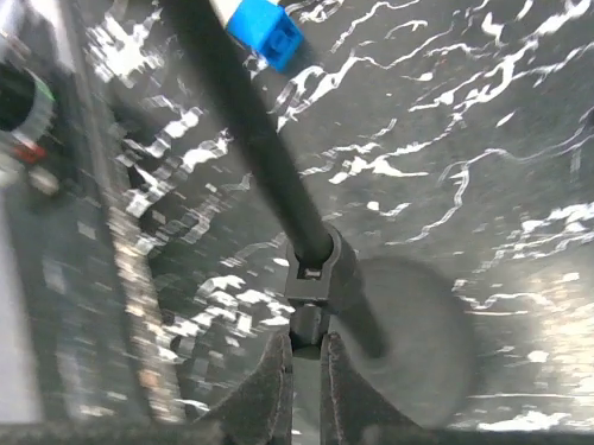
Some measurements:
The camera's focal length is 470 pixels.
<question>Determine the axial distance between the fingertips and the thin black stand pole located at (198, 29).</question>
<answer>~1.1 cm.</answer>
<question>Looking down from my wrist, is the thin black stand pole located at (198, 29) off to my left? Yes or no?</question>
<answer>Yes.</answer>
